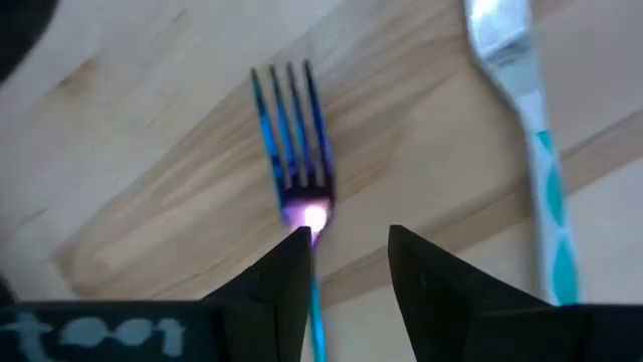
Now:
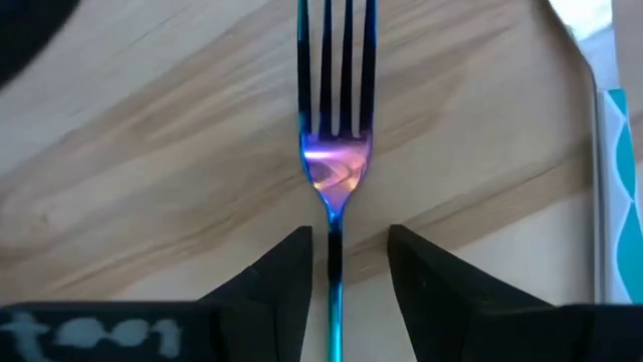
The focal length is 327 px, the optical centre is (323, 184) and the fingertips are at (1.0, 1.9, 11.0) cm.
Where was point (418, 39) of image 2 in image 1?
[363, 101]
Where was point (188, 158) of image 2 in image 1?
[195, 213]
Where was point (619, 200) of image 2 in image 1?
[550, 229]
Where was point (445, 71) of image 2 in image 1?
[391, 125]
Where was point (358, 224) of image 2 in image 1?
[332, 256]
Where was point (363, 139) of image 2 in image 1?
[328, 187]
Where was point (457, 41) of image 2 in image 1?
[398, 99]
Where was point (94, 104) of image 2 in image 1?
[125, 177]
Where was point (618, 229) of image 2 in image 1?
[550, 257]
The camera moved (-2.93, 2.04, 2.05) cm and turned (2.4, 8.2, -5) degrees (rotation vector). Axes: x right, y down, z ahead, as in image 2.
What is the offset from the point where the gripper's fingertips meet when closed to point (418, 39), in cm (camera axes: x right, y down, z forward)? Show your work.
Match in image 1: (363, 101)
Lens distortion: small
Corrected for the turn = (363, 101) rotated by (-2.4, -8.2, 5) degrees = (322, 118)
Disparity in x = 322 − 418 = -96 px
Pixels from centre = 322 − 323 = -1 px
Depth = (focal length × move right − pixels from centre × move ahead) ÷ disparity = (327 × (-2.93) − (-1) × 2.05) ÷ (-96) = (-958.11 − (-2.05)) ÷ (-96) = -956.06 ÷ (-96) = 10.0 cm
Right of the camera = (x − centre x) × depth ÷ focal length = (418 − 323) × 10.0 ÷ 327 = 2.9 cm
Down from the camera = (y − centre y) × depth ÷ focal length = (39 − 184) × 10.0 ÷ 327 = -4.4 cm
Offset = (right, down, depth) − fingertips = (2.9, -4.4, 10.0) − (1.0, 1.9, 11.0) = (1.9, -6.3, -1.0) cm
Between the fingers? no
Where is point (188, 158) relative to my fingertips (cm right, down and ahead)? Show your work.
Match in image 1: (195, 213)
Lens distortion: small
Corrected for the turn = (195, 213) rotated by (-2.4, -8.2, 5) degrees = (134, 215)
Disparity in y = 215 − 158 = 57 px
Pixels from centre = 215 − 184 = 31 px
Depth = (focal length × move down − pixels from centre × move ahead) ÷ disparity = (327 × 2.04 − 31 × 2.05) ÷ 57 = (667.08 − 63.55) ÷ 57 = 603.53 ÷ 57 = 10.6 cm
Right of the camera = (x − centre x) × depth ÷ focal length = (188 − 323) × 10.6 ÷ 327 = -4.4 cm
Down from the camera = (y − centre y) × depth ÷ focal length = (158 − 184) × 10.6 ÷ 327 = -0.8 cm
Offset = (right, down, depth) − fingertips = (-4.4, -0.8, 10.6) − (1.0, 1.9, 11.0) = (-5.4, -2.7, -0.4) cm
Between the fingers? no
